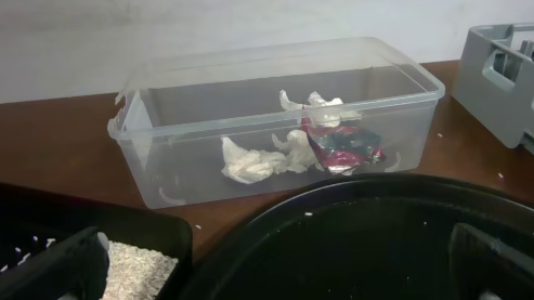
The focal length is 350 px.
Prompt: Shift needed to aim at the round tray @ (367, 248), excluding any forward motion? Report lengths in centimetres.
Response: Right: 7.4 centimeters and down: 15.4 centimeters

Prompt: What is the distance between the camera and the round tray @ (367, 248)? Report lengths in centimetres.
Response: About 29.4 centimeters

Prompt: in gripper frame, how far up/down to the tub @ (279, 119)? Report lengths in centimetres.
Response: Down: 6.3 centimeters

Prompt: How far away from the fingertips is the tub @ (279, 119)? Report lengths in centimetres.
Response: About 21.5 centimeters

